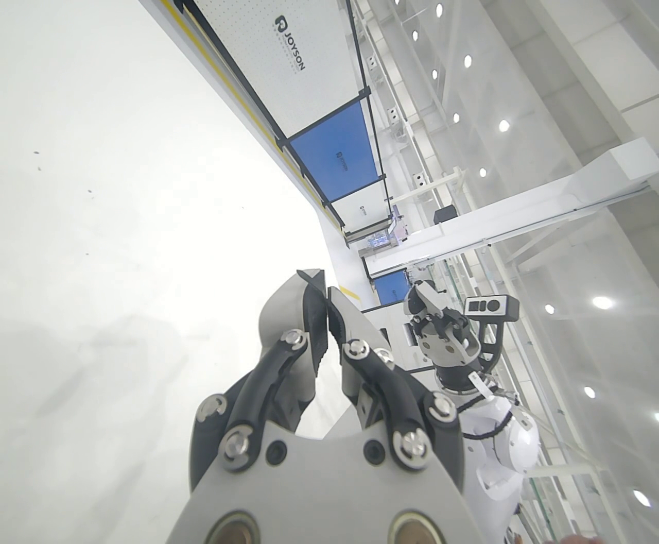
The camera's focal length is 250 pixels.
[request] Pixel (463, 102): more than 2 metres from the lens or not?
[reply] yes
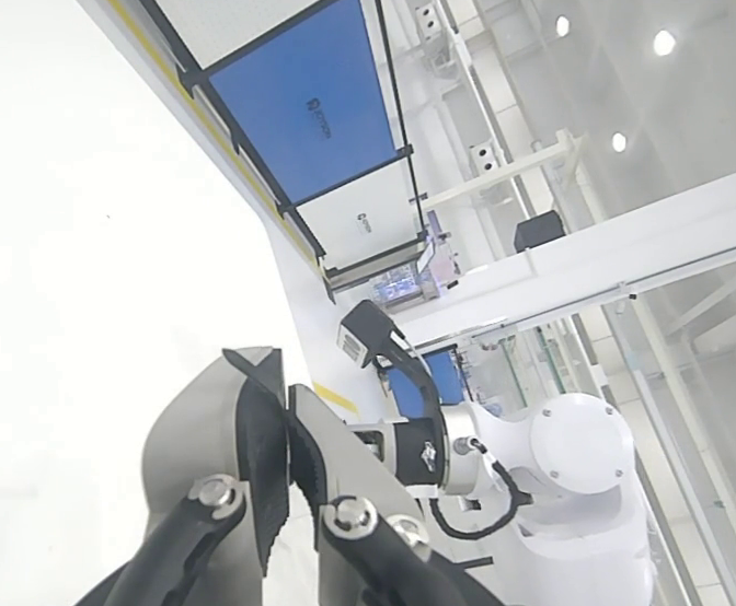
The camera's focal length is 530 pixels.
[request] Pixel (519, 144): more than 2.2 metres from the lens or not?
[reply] yes
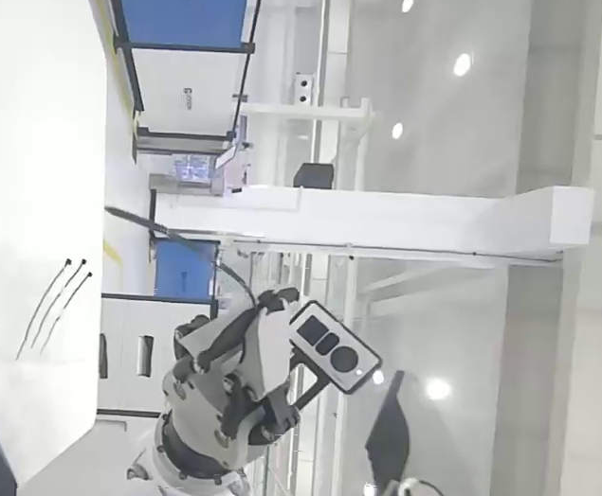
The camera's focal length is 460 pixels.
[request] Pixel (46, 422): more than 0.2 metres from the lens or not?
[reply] yes
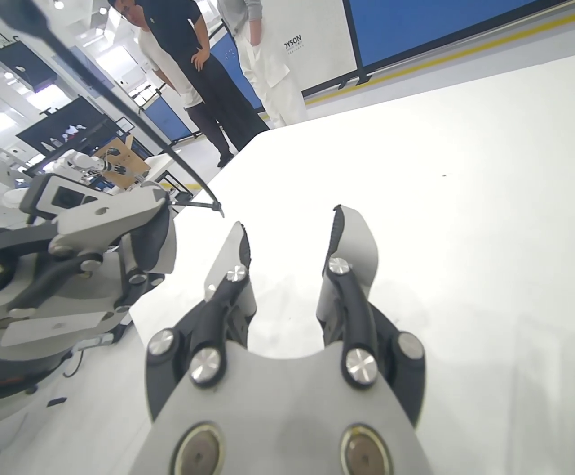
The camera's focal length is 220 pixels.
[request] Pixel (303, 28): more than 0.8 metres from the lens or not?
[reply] yes
